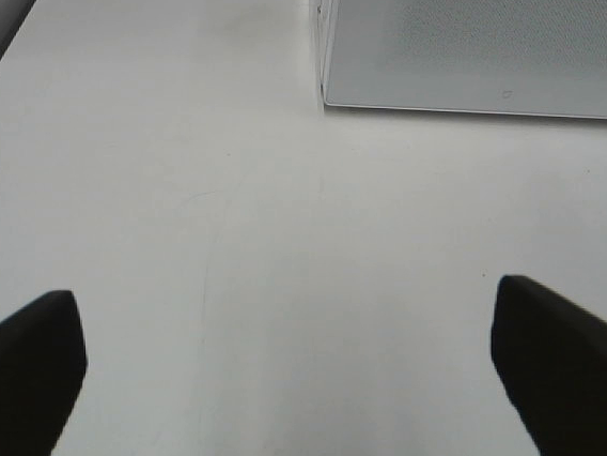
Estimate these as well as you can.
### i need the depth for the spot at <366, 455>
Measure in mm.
It's about 341 millimeters away.

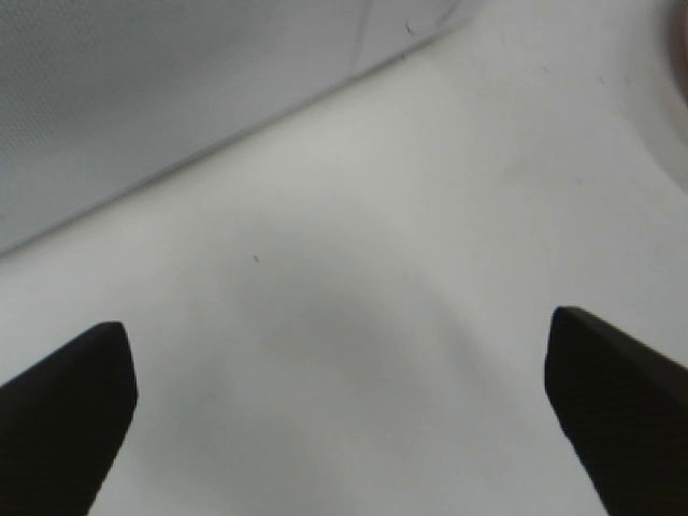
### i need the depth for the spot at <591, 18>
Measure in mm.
It's about 335 millimeters away.

